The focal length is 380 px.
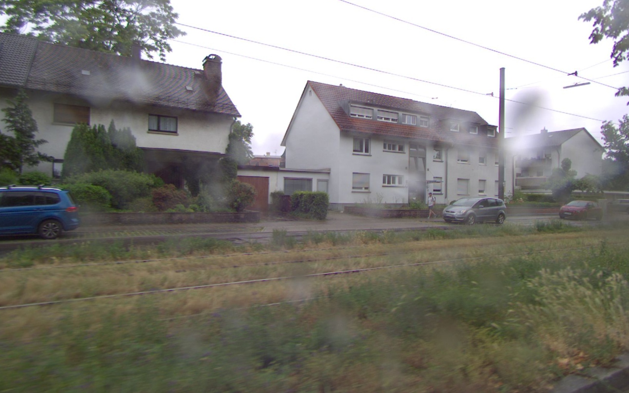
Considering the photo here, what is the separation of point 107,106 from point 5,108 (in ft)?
15.1

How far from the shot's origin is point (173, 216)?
18.1 metres

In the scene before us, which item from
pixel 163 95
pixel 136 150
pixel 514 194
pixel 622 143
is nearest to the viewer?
pixel 136 150

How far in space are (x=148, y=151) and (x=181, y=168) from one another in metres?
2.05

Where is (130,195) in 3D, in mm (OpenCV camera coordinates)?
(-9006, -47, 18346)

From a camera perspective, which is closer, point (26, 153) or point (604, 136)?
point (26, 153)

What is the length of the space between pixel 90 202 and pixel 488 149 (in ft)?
117

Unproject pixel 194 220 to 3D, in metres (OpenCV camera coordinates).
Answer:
(-5.93, 1.15, 18.59)

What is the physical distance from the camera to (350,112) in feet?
113

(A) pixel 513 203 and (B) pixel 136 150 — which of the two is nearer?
(B) pixel 136 150

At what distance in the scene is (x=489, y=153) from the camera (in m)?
38.6

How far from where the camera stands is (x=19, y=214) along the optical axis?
38.9ft

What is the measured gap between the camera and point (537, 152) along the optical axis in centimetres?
5841

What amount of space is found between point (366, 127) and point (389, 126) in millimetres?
2953

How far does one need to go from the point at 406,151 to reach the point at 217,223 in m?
19.6

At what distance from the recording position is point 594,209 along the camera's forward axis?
104 feet

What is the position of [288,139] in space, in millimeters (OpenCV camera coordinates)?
(-2489, -5246, 36353)

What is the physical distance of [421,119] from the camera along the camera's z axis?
35.5 m

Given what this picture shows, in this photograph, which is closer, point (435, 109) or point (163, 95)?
point (163, 95)

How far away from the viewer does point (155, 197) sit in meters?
18.2

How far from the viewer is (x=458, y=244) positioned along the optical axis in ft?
37.6

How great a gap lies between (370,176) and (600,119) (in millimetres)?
48585

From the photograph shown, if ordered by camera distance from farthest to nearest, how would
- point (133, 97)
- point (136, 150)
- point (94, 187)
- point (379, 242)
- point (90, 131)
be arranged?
point (133, 97) > point (136, 150) > point (90, 131) > point (94, 187) > point (379, 242)
